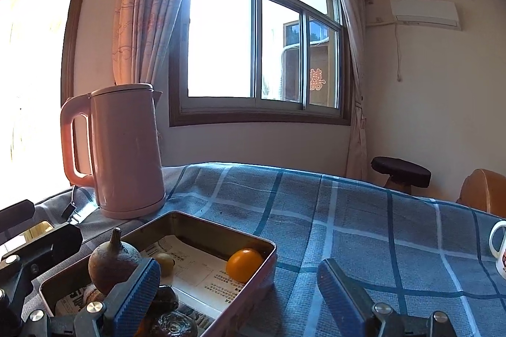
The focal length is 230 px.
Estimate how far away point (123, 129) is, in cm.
32.5
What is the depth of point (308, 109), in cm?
174.0
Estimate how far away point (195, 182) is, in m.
0.443
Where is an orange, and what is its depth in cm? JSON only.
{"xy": [244, 263], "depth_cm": 22.2}
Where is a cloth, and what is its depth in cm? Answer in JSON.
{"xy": [420, 254], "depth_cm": 25.0}
